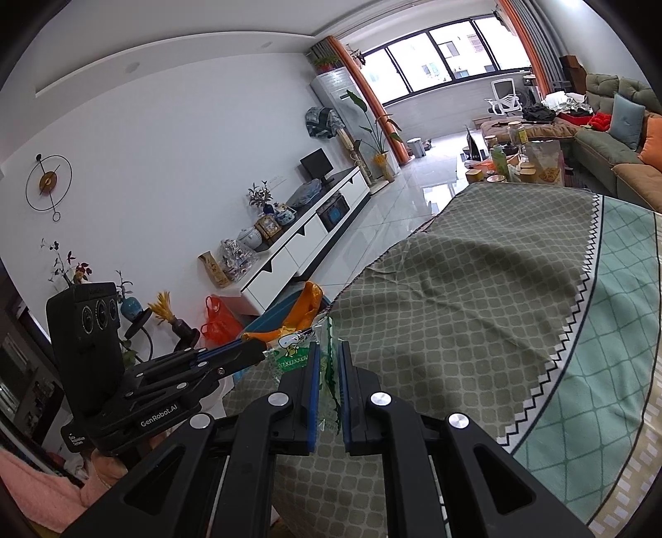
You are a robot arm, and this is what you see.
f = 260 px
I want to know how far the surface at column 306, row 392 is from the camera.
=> Roughly 3 inches.
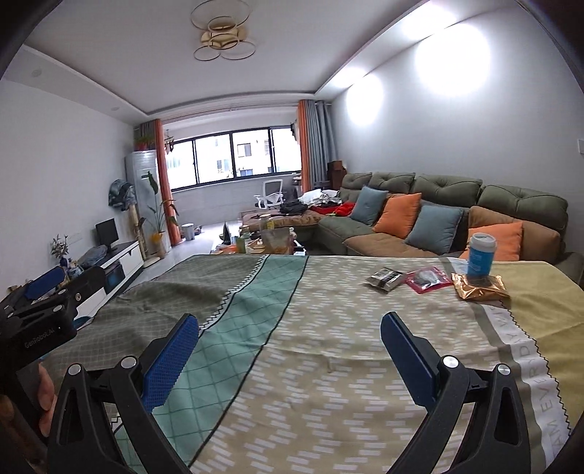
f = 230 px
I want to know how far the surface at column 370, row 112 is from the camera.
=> Roughly 91 inches.
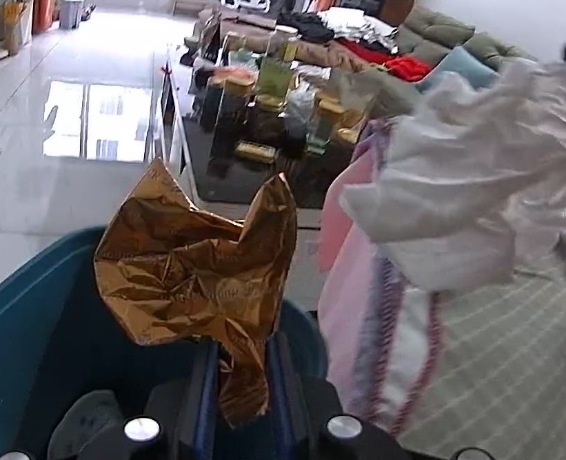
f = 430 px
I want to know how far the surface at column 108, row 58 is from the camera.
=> Roughly 98 inches.
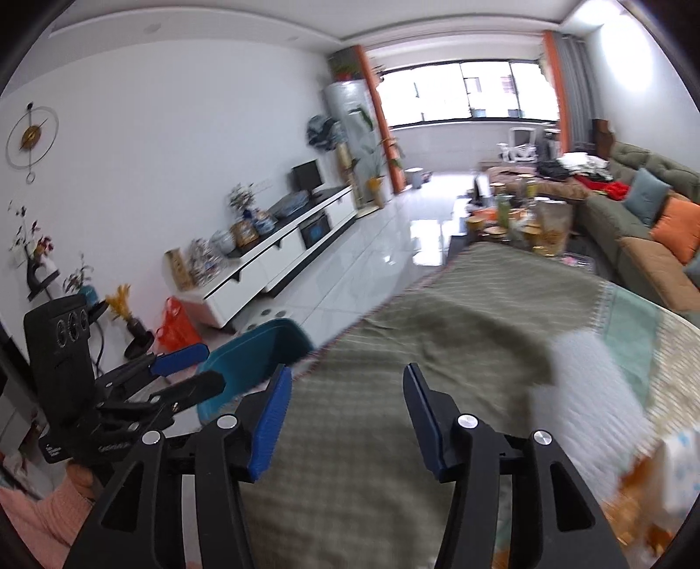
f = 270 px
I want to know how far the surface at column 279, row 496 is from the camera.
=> Roughly 6 inches.
